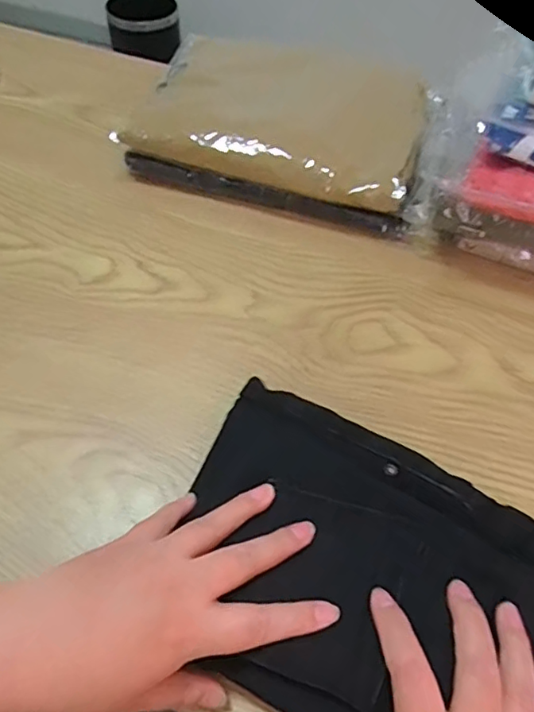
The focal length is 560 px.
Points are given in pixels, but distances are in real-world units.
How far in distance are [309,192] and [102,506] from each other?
1.014 ft

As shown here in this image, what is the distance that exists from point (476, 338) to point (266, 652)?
292 mm

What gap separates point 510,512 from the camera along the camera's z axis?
32.9cm

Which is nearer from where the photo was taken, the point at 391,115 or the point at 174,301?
the point at 174,301

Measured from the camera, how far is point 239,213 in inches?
20.72

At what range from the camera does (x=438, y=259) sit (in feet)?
1.656

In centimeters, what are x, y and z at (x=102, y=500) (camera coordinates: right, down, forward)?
(-10.8, 9.5, 36.8)

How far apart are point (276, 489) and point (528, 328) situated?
26.8 cm

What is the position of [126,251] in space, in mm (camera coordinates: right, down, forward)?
(-124, -92, 492)

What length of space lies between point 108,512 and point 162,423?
72 millimetres

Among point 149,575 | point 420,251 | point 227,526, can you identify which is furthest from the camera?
point 420,251

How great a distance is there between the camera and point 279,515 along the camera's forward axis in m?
0.330

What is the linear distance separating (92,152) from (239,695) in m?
0.495

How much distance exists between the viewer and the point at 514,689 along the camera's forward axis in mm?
265

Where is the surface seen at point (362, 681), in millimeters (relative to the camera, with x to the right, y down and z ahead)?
(46, 156, 267)

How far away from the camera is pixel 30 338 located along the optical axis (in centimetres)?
43.4

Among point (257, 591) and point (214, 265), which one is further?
point (214, 265)

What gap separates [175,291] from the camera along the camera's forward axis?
1.537 ft

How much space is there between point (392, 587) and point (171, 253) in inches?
12.87

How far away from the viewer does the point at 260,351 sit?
1.433 ft

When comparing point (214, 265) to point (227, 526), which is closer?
point (227, 526)

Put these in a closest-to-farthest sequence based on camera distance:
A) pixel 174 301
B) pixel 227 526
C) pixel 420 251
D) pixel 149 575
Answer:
pixel 149 575, pixel 227 526, pixel 174 301, pixel 420 251

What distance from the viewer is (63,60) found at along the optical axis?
63.3cm
